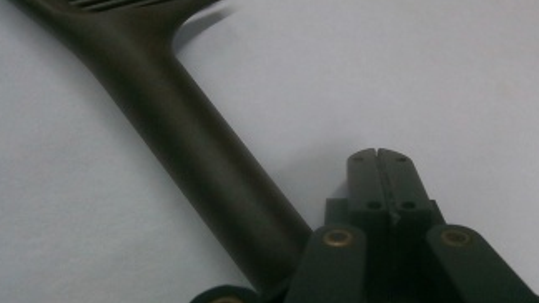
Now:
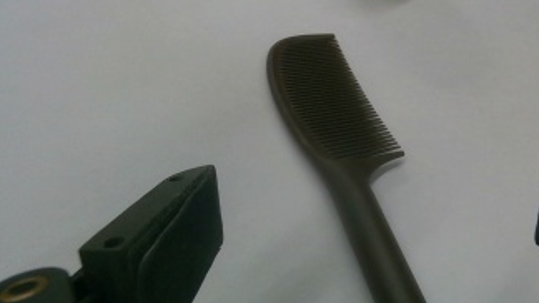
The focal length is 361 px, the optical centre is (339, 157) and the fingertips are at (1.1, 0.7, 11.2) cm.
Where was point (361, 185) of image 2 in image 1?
[158, 55]
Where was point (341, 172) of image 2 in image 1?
[113, 35]
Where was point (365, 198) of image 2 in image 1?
[167, 76]
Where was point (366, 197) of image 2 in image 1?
[170, 73]
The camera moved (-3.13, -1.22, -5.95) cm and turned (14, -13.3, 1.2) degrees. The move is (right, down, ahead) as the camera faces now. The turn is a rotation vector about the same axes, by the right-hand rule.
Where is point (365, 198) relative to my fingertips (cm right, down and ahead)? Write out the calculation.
In image 1: (167, 76)
Lens distortion: small
With the camera's turn undone = (167, 76) rotated by (-14, 13.3, -1.2) degrees = (263, 171)
Parallax in x = 263 − 365 = -102 px
Pixels from centre = 263 − 339 = -76 px
Depth = (focal length × move right − pixels from centre × move ahead) ÷ parallax = (361 × (-3.13) − (-76) × (-5.95)) ÷ (-102) = (-1129.93 − 452.2) ÷ (-102) = -1582.13 ÷ (-102) = 15.5 cm
Right of the camera = (x − centre x) × depth ÷ focal length = (365 − 339) × 15.5 ÷ 361 = 1.1 cm
Down from the camera = (y − centre y) × depth ÷ focal length = (198 − 157) × 15.5 ÷ 361 = 1.8 cm
From the fingertips = (right, down, depth) − fingertips = (1.1, 1.8, 15.5) − (1.1, 0.7, 11.2) = (0.0, 1.1, 4.3) cm
Between the fingers? no
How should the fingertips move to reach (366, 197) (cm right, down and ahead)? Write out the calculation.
In image 1: (170, 73)
Lens distortion: small
With the camera's turn undone = (170, 73) rotated by (-14, 13.3, -1.2) degrees = (266, 168)
Parallax in x = 266 − 366 = -100 px
Pixels from centre = 266 − 339 = -73 px
Depth = (focal length × move right − pixels from centre × move ahead) ÷ parallax = (361 × (-3.13) − (-73) × (-5.95)) ÷ (-100) = (-1129.93 − 434.35) ÷ (-100) = -1564.28 ÷ (-100) = 15.6 cm
Right of the camera = (x − centre x) × depth ÷ focal length = (366 − 339) × 15.6 ÷ 361 = 1.2 cm
Down from the camera = (y − centre y) × depth ÷ focal length = (197 − 157) × 15.6 ÷ 361 = 1.7 cm
From the fingertips = (right, down, depth) − fingertips = (1.2, 1.7, 15.6) − (1.1, 0.7, 11.2) = (0.1, 1.0, 4.4) cm
Between the fingers? no
